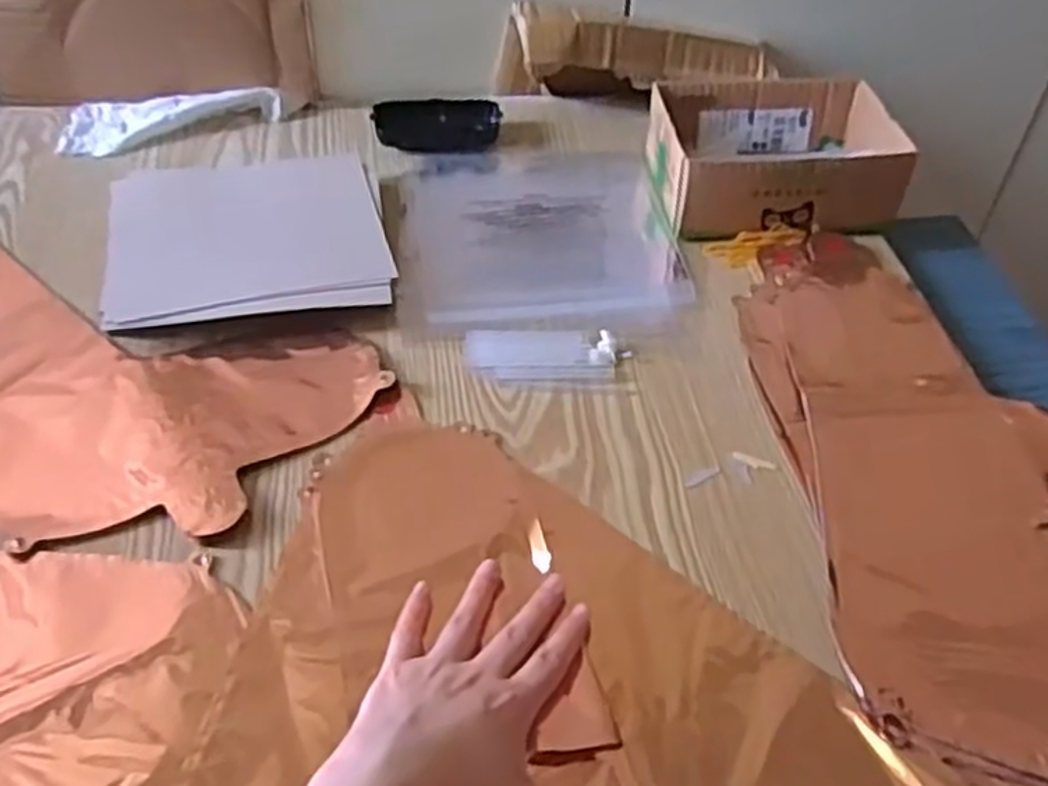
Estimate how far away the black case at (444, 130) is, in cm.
83.1
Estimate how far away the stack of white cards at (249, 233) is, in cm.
68.6
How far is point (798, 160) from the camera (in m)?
0.718
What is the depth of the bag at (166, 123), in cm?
80.3
